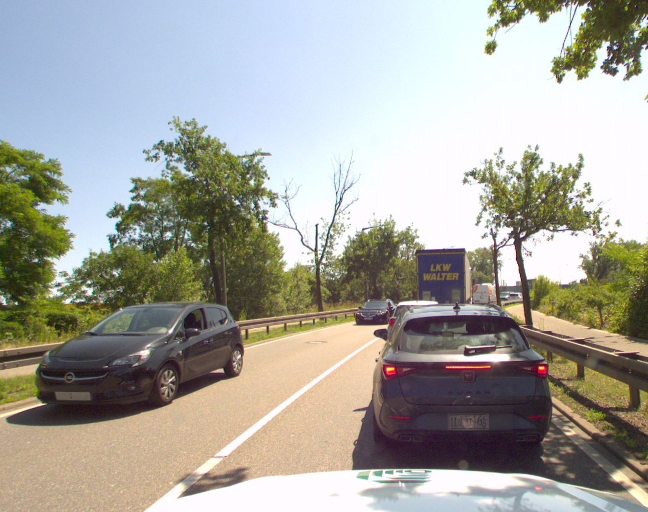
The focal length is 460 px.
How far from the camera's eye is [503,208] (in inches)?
589

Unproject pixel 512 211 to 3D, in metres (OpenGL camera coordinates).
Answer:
(6.11, 1.43, -14.29)

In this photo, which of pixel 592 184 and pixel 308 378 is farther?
pixel 592 184

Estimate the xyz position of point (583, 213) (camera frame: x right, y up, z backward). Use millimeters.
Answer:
(8657, 1409, -14449)

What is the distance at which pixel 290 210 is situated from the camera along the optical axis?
89.3ft

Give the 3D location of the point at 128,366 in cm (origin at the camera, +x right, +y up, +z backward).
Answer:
(-280, -162, -716)

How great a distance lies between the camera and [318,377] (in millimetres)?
8873

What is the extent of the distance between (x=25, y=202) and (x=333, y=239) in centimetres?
1514

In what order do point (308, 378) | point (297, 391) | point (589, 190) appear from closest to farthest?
1. point (297, 391)
2. point (308, 378)
3. point (589, 190)

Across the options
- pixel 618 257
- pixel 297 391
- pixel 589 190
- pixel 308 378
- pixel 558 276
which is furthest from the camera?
pixel 558 276

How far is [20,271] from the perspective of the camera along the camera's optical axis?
74.0 feet

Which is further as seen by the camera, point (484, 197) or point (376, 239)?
point (376, 239)

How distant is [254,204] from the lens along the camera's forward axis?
19.2 meters

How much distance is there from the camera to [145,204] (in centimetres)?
4557

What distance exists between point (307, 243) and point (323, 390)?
21.7 metres

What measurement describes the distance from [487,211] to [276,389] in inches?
396

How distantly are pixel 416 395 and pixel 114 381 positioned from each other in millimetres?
4907

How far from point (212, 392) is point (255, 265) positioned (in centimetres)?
2269

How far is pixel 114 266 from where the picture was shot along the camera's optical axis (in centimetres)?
3183

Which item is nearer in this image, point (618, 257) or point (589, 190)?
point (589, 190)

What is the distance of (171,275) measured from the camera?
89.9 feet

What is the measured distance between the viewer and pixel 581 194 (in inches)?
602

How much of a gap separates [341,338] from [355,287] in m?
35.8
